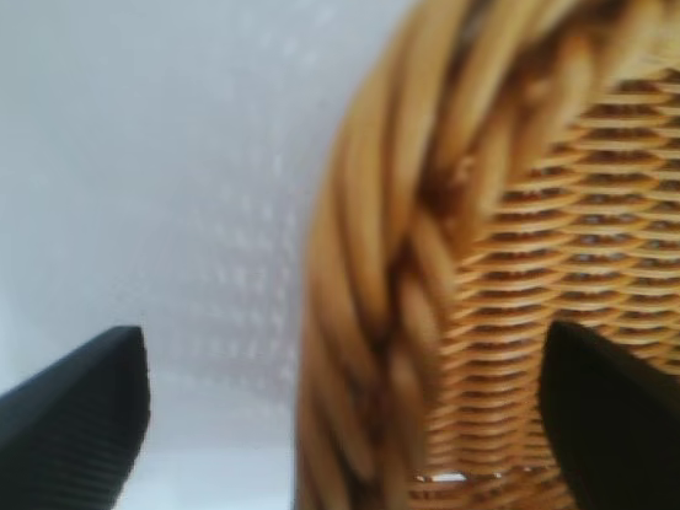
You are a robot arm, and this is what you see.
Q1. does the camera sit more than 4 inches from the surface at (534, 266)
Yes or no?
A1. Yes.

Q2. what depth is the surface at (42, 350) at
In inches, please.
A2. Maybe 6.3 inches.

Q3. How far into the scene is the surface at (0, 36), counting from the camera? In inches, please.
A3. About 5.0 inches from the camera.

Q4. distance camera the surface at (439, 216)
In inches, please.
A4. Its depth is about 5.7 inches.

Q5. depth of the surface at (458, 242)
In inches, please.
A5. Roughly 5.8 inches from the viewpoint.

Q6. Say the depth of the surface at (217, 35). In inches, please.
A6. Estimated at 5.4 inches.

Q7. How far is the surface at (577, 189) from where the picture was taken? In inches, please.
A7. Roughly 6.0 inches.

